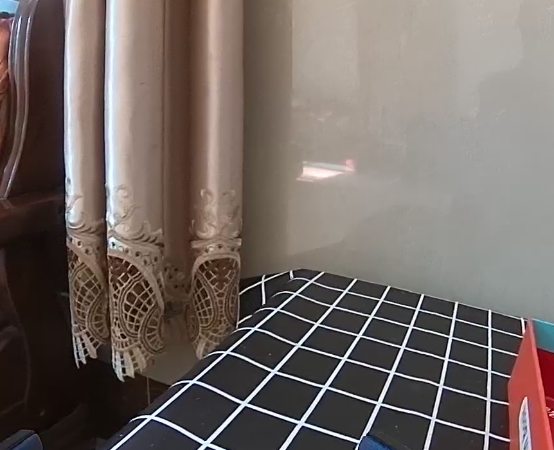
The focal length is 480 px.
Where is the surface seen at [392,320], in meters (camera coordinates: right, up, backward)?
(0.108, -0.084, -0.430)

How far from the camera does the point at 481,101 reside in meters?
0.49

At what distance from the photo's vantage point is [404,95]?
528 millimetres

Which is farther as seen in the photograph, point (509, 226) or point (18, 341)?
point (18, 341)

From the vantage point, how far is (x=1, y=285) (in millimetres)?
539

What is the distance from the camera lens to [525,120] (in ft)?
1.57

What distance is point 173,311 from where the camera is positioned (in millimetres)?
579

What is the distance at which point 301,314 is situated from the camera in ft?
1.38

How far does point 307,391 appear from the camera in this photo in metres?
0.30

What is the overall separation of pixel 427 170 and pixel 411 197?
0.124 ft

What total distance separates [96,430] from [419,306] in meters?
0.49

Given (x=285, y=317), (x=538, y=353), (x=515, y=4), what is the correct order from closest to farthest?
1. (x=538, y=353)
2. (x=285, y=317)
3. (x=515, y=4)

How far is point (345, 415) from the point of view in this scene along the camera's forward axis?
0.916 feet

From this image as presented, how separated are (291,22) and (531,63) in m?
0.28

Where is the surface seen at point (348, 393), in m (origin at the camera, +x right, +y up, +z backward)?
(0.050, -0.110, -0.304)

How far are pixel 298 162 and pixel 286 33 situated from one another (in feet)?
0.54

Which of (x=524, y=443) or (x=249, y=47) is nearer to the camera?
(x=524, y=443)

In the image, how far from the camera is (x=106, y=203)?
505 millimetres

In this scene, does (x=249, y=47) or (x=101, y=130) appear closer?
(x=101, y=130)

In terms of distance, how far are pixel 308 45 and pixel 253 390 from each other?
1.380 feet

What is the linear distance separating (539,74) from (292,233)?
1.194 ft

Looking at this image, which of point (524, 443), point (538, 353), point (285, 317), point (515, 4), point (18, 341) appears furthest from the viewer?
point (18, 341)

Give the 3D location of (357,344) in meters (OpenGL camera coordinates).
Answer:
(0.067, -0.094, -0.377)
